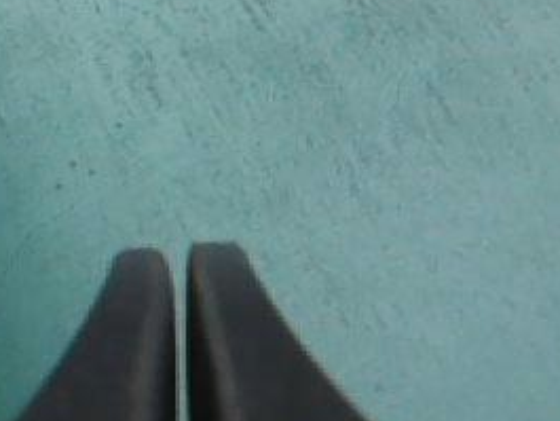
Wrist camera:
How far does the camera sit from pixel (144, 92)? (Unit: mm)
521

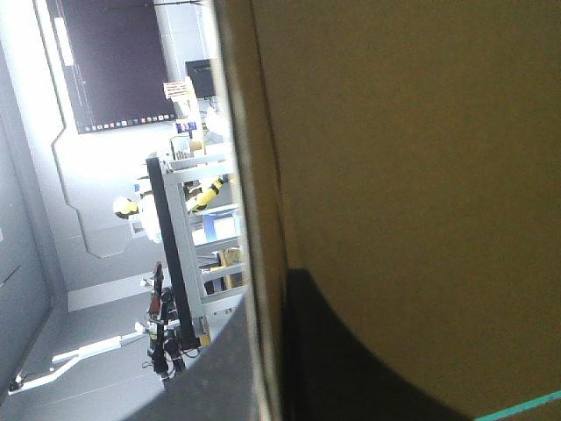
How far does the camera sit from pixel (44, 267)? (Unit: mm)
5046

